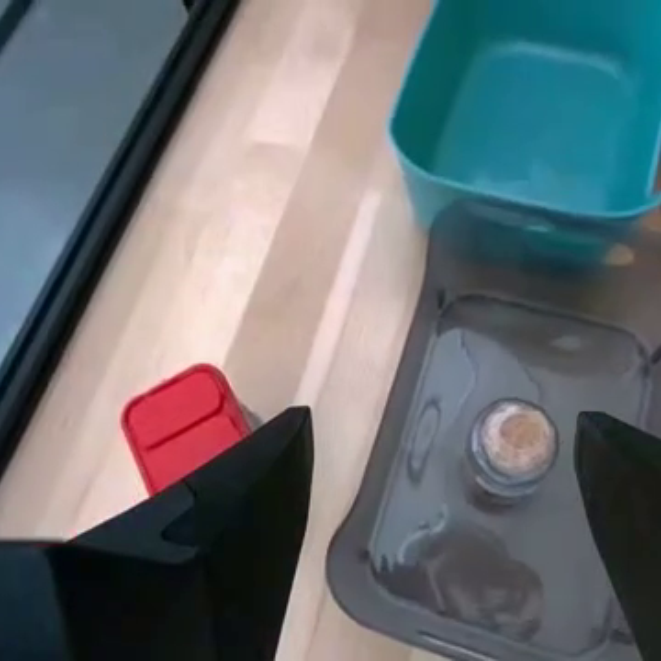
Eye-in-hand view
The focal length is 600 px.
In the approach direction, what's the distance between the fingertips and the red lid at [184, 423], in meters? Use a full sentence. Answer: The forward distance from the fingertips along the approach axis to the red lid at [184, 423] is 0.127 meters.
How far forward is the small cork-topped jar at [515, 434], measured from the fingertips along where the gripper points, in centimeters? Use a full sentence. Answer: The axial distance from the jaws to the small cork-topped jar at [515, 434] is 13.2 centimeters.
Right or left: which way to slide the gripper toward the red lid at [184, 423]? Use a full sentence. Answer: In this image, the red lid at [184, 423] sits on the gripper's left.
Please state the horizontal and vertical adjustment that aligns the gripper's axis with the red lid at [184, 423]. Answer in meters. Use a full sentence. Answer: To line the gripper up with the red lid at [184, 423] in its own frame, it should move 0.092 meters left and 0.065 meters down.
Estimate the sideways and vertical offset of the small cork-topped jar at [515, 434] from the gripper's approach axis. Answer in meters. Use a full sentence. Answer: To center the small cork-topped jar at [515, 434] on the tool axis, the gripper moves 0.050 meters right and 0.073 meters down.
